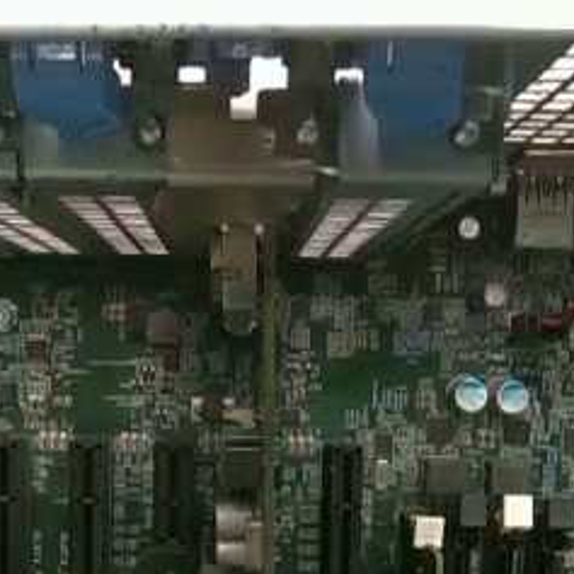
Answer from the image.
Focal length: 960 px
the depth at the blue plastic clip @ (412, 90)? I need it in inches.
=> 4
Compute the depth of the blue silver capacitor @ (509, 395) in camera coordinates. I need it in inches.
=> 9
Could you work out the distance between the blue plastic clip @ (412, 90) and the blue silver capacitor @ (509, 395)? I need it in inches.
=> 5
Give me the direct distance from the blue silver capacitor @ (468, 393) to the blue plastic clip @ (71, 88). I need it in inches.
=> 6
